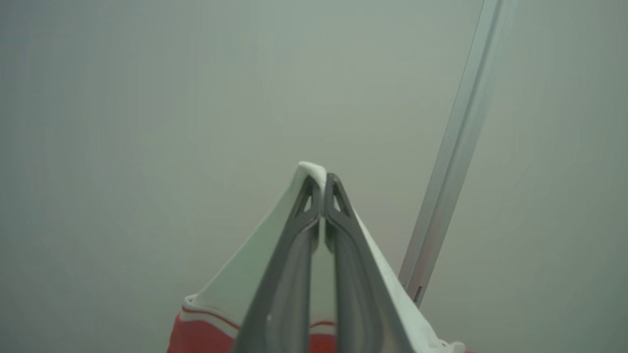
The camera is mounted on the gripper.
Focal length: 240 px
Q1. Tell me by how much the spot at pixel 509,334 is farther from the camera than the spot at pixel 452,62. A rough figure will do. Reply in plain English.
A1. The gap is 7 cm.

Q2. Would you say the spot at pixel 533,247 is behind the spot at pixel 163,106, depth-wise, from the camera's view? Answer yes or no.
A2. yes

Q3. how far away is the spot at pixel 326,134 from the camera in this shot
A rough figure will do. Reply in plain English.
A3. That's 41 cm.

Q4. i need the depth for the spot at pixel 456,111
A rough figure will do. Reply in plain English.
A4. 44 cm or so.

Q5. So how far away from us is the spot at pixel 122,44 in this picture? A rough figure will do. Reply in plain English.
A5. Depth: 35 cm.

